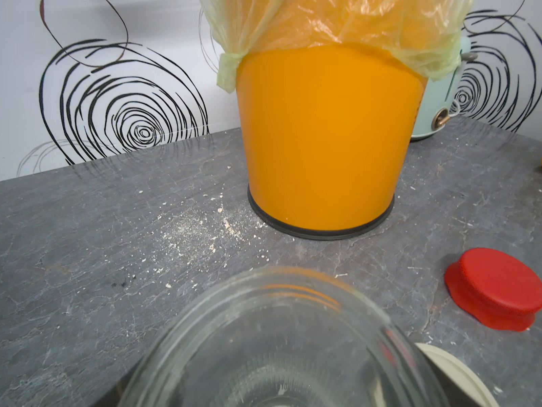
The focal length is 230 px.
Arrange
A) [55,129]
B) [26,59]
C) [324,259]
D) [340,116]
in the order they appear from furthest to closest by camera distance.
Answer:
[55,129]
[26,59]
[324,259]
[340,116]

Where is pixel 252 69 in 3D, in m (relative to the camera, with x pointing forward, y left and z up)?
(0.210, 0.016, 0.114)

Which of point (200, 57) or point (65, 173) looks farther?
point (200, 57)

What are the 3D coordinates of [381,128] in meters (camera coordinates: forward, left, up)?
(0.214, -0.107, 0.067)

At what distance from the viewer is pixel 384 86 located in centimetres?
18.9

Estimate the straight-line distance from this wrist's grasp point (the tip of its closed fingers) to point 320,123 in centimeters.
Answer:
17.0

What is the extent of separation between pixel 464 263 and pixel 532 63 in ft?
1.78

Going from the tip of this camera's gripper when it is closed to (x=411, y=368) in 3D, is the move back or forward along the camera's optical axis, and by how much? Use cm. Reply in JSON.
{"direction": "back", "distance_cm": 2.6}

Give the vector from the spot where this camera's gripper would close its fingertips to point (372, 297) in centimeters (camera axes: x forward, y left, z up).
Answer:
(13.4, -10.0, -3.9)

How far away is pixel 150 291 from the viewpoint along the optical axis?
10.11 inches

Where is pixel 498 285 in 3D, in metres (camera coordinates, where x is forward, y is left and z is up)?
(0.195, -0.207, -0.069)

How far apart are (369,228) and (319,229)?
0.07 metres

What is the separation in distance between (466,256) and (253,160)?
250mm

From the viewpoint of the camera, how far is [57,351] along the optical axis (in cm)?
21.9

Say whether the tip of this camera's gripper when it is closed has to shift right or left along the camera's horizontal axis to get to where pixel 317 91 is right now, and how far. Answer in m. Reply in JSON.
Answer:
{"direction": "right", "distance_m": 0.035}

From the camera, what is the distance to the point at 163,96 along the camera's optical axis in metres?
0.54

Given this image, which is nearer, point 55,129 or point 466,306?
point 466,306

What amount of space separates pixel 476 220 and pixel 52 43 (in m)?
0.74

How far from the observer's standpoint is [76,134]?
0.51m

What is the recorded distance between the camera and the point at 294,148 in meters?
0.23

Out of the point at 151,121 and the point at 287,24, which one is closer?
the point at 287,24

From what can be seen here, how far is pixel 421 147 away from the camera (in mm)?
449

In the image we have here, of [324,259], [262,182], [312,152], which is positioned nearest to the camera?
[312,152]

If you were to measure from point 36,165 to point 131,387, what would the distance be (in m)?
0.64

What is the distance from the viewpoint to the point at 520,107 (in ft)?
1.59

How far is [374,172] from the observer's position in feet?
0.81

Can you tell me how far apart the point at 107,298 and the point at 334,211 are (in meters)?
0.27
